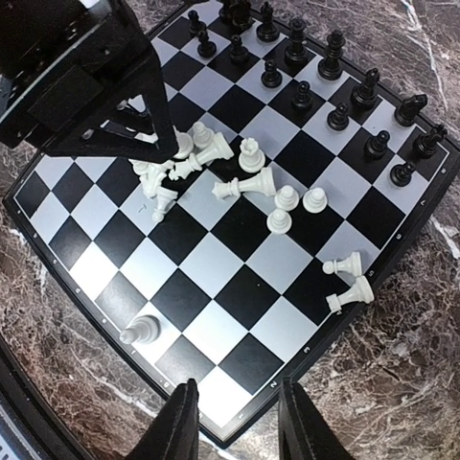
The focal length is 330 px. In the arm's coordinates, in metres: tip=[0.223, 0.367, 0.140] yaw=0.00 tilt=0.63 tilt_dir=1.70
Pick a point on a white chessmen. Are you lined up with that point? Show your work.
White chessmen: at (251, 160)
Spot straight below the gripper: (255, 342)
Error right in the picture ≈ -0.002 m
Error up in the picture ≈ 0.117 m
Picture right, in the arm's axes = (cos(yaw), sin(yaw)) = (cos(0.00), sin(0.00)) = (1.000, 0.000)
Picture up, in the arm's axes = (-sin(yaw), cos(yaw)) = (0.000, 1.000)
Move = error right × picture right + error up × picture up = -0.002 × (1.000, 0.000) + 0.117 × (0.000, 1.000) = (-0.002, 0.117) m
Goal = tip + move = (0.223, 0.367) + (-0.002, 0.117) = (0.221, 0.484) m
Length of the move = √((-0.002)² + 0.117²) = 0.117 m
Lined up (within 0.02 m)? 0.117 ≥ 0.02, so no
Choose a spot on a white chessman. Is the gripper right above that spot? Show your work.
White chessman: at (262, 184)
Spot straight below the gripper: (255, 342)
Error right in the picture ≈ 0.005 m
Error up in the picture ≈ 0.099 m
Picture right, in the arm's axes = (cos(yaw), sin(yaw)) = (cos(0.00), sin(0.00)) = (1.000, 0.000)
Picture up, in the arm's axes = (-sin(yaw), cos(yaw)) = (0.000, 1.000)
Move = error right × picture right + error up × picture up = 0.005 × (1.000, 0.000) + 0.099 × (0.000, 1.000) = (0.005, 0.099) m
Goal = tip + move = (0.223, 0.367) + (0.005, 0.099) = (0.228, 0.466) m
Length of the move = √(0.005² + 0.099²) = 0.099 m
Lined up (within 0.02 m)? 0.099 ≥ 0.02, so no
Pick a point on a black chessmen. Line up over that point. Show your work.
Black chessmen: at (330, 69)
Spot straight below the gripper: (255, 342)
Error right in the picture ≈ 0.058 m
Error up in the picture ≈ 0.190 m
Picture right, in the arm's axes = (cos(yaw), sin(yaw)) = (cos(0.00), sin(0.00)) = (1.000, 0.000)
Picture up, in the arm's axes = (-sin(yaw), cos(yaw)) = (0.000, 1.000)
Move = error right × picture right + error up × picture up = 0.058 × (1.000, 0.000) + 0.190 × (0.000, 1.000) = (0.058, 0.190) m
Goal = tip + move = (0.223, 0.367) + (0.058, 0.190) = (0.281, 0.557) m
Length of the move = √(0.058² + 0.190²) = 0.199 m
Lined up before the move (within 0.02 m)? 0.199 ≥ 0.02, so no
